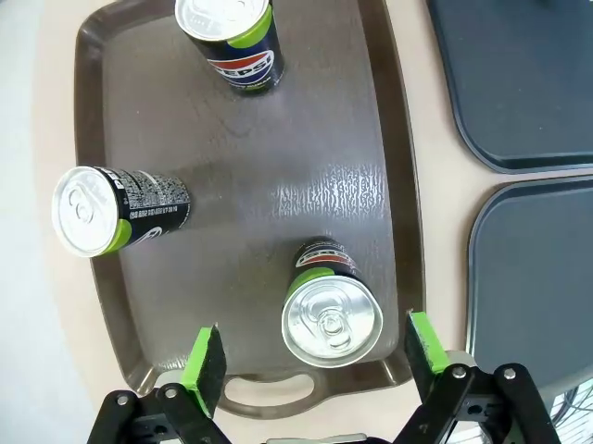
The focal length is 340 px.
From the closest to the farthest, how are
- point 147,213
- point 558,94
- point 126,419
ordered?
point 126,419, point 147,213, point 558,94

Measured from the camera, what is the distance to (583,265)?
27.7 cm

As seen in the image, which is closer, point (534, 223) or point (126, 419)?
point (126, 419)

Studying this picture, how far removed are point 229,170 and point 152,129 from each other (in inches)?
3.21

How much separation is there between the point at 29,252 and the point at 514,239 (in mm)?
513

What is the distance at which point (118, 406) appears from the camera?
86 millimetres

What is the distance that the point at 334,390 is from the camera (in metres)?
0.280

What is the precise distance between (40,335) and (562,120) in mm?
641

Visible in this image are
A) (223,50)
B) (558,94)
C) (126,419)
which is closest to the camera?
(126,419)

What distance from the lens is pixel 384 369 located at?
11.31 inches

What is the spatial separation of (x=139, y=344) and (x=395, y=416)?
27.5cm

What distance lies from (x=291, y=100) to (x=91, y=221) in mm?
181

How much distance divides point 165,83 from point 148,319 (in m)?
0.221

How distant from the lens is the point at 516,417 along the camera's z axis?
2.77 inches

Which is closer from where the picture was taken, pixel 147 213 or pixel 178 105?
pixel 147 213

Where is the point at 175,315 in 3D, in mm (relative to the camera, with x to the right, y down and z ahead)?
(-113, 84, 293)

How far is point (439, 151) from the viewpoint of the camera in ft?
0.881

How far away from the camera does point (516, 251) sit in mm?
277

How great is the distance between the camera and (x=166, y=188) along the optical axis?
22.8 cm

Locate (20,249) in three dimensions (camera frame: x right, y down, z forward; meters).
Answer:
(-0.319, 0.026, 0.293)

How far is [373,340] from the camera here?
16.5 cm

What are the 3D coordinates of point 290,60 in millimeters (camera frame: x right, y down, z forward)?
(-5, -140, 260)
